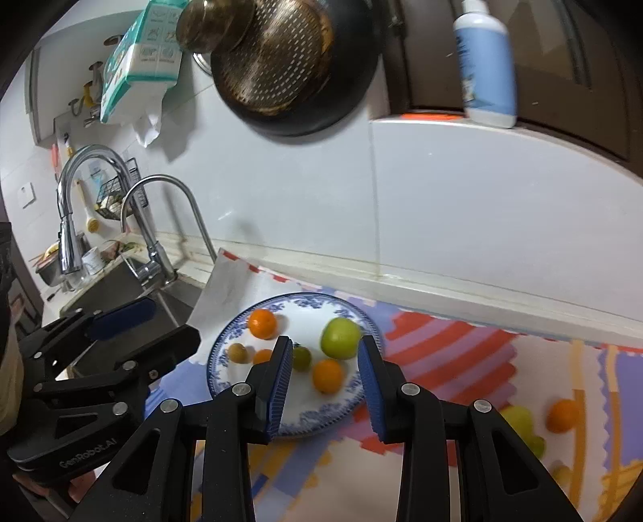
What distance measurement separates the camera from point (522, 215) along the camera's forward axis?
0.195 m

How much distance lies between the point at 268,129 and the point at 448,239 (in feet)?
0.831

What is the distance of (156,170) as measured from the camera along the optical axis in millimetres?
464

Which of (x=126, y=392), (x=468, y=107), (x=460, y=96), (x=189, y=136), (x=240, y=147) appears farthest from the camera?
(x=189, y=136)

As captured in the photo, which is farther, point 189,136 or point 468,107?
point 189,136

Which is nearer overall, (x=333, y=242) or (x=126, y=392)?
(x=126, y=392)

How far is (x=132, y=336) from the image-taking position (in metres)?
0.390

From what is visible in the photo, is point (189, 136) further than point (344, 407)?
Yes

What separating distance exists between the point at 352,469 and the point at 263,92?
1.280ft

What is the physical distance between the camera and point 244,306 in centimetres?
37.8

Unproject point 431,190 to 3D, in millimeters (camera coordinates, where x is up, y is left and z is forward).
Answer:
(92, -114, 237)

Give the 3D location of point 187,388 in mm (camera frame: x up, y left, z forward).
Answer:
(-147, 179, 263)

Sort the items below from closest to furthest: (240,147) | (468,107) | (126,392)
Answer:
(126,392) < (468,107) < (240,147)

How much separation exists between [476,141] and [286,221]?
28.1cm

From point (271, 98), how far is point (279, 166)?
0.351ft

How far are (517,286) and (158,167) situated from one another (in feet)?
2.373

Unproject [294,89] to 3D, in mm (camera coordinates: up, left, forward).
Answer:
(188, 30, 196)

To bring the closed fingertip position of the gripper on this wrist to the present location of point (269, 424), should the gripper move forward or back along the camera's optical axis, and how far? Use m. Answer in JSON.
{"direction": "back", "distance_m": 0.063}

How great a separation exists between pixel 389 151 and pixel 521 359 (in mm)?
296

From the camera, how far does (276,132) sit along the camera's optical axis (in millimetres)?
265

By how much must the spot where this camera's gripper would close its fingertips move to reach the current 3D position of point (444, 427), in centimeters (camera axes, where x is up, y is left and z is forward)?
(-0.5, -3.2, -7.6)

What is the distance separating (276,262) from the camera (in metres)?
0.410

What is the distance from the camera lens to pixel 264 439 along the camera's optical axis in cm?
6.4

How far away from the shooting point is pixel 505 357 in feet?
0.766

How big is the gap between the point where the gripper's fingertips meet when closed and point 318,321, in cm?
20.8

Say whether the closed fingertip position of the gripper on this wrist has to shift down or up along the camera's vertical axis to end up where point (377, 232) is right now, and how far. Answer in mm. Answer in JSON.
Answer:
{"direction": "up", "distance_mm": 91}

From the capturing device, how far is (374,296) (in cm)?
34.3
